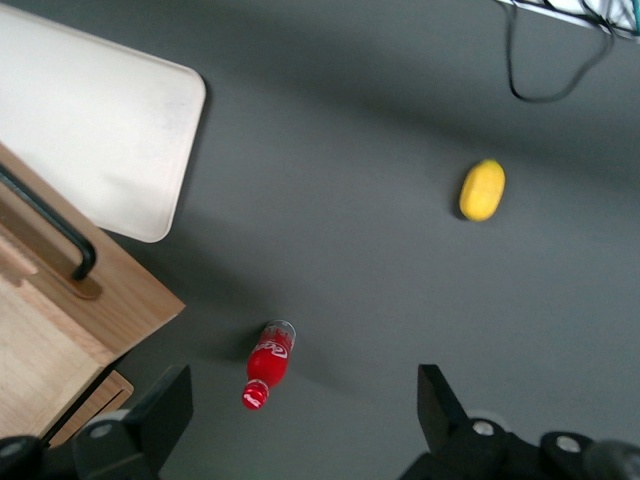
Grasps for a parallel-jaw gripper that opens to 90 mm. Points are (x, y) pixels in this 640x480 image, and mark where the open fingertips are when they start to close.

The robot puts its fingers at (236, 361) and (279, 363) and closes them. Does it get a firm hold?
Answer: No

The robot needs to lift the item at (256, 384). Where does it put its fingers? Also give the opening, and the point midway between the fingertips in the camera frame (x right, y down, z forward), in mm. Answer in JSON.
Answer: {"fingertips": [[238, 380], [277, 393]], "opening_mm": 49, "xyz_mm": [-81, 179, 469]}

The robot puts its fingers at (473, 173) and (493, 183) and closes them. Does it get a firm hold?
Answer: No

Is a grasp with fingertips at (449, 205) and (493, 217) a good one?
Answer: Yes

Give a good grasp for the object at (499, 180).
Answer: [[463, 166], [495, 214]]

